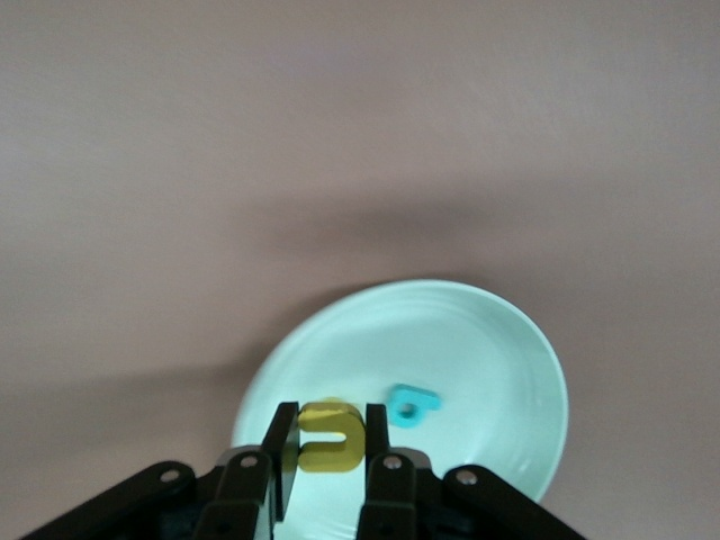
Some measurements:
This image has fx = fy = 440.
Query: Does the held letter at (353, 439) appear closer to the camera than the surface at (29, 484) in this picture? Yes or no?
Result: yes
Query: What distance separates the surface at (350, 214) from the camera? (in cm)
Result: Estimated at 24.4 cm.
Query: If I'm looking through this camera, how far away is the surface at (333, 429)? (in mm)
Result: Close to 149 mm.
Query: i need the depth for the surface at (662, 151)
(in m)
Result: The depth is 0.275 m.
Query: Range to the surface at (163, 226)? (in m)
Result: Around 0.226 m.
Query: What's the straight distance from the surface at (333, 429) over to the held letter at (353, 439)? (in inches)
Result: Looks like 0.3 in.
